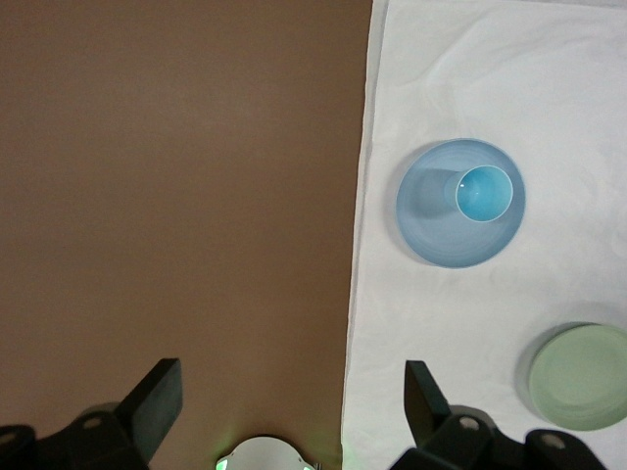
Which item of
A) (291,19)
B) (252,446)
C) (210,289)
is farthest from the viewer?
(252,446)

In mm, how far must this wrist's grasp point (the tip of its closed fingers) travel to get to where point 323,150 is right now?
464

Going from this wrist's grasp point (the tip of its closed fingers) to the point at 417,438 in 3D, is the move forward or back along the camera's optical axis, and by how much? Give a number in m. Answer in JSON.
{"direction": "back", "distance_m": 0.034}

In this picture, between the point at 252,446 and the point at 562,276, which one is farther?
the point at 252,446

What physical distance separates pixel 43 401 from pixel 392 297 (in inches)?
25.75

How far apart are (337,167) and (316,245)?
0.13m

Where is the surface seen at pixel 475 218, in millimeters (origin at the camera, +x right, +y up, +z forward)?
(222, 28, 528)

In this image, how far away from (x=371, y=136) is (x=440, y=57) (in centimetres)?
14.8

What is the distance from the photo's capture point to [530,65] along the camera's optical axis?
0.55 metres

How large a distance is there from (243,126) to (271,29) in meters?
0.14

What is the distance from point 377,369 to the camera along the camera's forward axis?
65.5 cm

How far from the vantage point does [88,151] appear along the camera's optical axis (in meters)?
0.59

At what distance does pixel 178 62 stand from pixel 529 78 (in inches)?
20.39

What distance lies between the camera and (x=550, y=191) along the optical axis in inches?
23.05

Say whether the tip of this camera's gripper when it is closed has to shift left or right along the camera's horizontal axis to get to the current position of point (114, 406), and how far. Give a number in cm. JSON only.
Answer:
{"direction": "left", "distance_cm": 5.3}

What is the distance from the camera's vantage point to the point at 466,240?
597 mm

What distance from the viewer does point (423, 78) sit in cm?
55.5

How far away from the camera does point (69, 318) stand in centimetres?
64.7

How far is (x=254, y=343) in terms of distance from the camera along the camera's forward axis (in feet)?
2.13

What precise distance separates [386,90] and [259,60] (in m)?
0.19

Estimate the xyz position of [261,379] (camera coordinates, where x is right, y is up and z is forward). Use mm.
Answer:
(-97, -246, 663)

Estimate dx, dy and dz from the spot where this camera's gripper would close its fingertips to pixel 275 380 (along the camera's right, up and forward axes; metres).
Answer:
(-0.061, -0.185, 0.499)

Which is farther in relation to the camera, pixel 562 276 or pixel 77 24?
pixel 562 276

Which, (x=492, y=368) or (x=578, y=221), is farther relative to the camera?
(x=492, y=368)

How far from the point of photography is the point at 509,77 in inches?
21.73

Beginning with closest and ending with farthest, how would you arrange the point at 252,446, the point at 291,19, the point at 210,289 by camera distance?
the point at 291,19 → the point at 210,289 → the point at 252,446

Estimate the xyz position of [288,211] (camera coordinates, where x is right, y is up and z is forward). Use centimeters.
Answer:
(-4.4, 4.3, 60.4)
